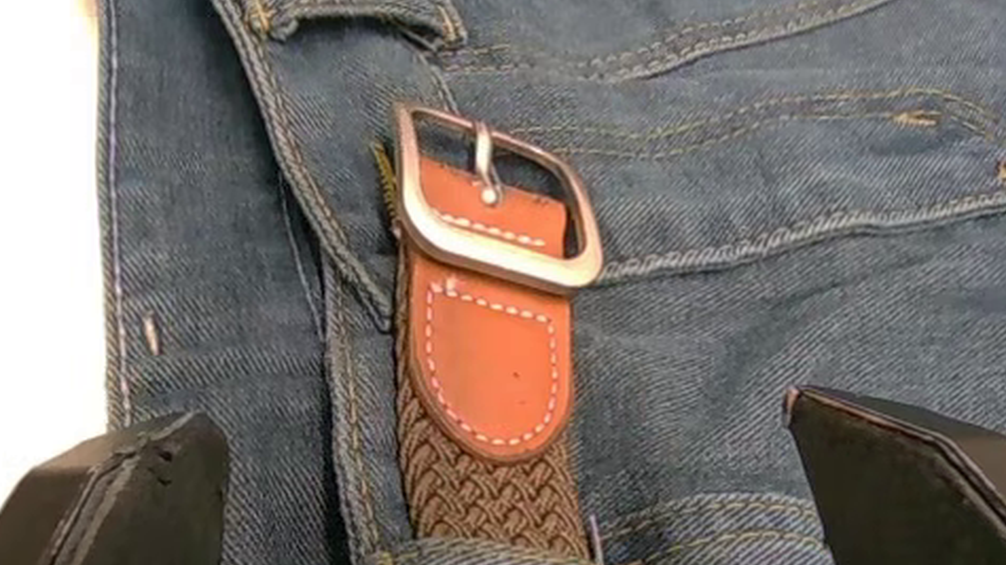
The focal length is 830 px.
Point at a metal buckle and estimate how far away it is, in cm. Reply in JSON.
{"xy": [458, 246], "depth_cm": 13.4}
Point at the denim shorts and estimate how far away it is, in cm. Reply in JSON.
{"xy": [831, 98], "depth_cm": 20.4}
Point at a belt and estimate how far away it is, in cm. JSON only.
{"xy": [488, 282], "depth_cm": 13.7}
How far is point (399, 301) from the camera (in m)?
0.134
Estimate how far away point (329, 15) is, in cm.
17.2
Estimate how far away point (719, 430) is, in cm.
14.5
